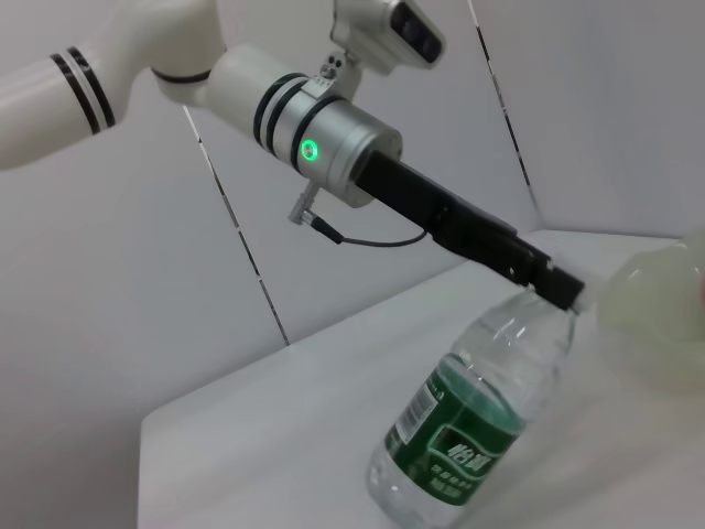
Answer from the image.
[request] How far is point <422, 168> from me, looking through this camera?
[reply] 915 mm
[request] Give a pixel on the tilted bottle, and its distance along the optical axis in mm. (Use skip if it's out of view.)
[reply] <474, 431>, 365 mm
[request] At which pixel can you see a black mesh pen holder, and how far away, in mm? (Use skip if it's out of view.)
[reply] skip
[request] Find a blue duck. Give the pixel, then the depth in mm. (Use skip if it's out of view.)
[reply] skip
